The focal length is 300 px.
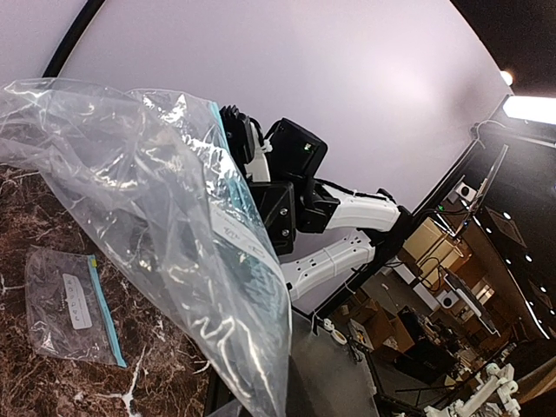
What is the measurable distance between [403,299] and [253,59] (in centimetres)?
470.6

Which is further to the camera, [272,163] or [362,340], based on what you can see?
[362,340]

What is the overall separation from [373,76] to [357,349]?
0.806 m

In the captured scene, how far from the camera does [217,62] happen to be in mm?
624

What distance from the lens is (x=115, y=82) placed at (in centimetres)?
63.3

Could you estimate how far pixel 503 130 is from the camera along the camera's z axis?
1.737 feet

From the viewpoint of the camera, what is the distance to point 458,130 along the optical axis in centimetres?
66.0

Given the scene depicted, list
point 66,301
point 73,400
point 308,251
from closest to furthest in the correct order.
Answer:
point 73,400, point 66,301, point 308,251

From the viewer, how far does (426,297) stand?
716 mm

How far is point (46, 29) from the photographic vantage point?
18.73 inches

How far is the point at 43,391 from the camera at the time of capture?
223mm

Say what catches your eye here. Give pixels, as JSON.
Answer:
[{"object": "bag", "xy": [174, 243]}]

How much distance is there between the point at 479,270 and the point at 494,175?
18.701 ft

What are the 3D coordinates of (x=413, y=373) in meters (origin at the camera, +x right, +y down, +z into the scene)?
(1.778, 2.036, 3.016)

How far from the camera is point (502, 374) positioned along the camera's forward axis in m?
0.680

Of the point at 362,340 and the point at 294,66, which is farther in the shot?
the point at 362,340

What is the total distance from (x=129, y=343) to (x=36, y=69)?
705mm

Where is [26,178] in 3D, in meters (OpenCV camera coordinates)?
(-0.474, -0.060, 0.442)
